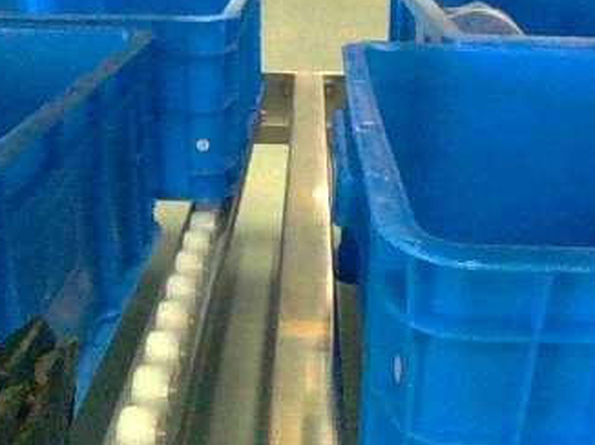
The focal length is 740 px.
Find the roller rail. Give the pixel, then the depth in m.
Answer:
[161,389], 0.432 m

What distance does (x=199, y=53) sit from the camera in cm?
58.6

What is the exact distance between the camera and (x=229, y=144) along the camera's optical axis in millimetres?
634

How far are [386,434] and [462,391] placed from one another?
4.7cm

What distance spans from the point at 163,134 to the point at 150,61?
0.064 m

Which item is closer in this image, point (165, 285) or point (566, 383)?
point (566, 383)

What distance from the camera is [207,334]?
1.638ft

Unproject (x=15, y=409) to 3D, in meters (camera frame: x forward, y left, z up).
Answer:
(0.086, 0.032, -0.021)

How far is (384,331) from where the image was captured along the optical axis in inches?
10.39

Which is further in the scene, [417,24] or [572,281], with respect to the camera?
[417,24]

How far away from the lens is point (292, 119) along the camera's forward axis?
2.671ft

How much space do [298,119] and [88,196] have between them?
1.364 feet

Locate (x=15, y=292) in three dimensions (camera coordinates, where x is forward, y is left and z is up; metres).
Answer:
(0.322, 0.120, -0.030)

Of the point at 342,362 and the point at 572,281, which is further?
the point at 342,362

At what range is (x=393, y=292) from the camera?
245mm

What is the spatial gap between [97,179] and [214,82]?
186 millimetres

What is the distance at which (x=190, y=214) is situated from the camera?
640mm

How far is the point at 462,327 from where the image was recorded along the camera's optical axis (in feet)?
0.764
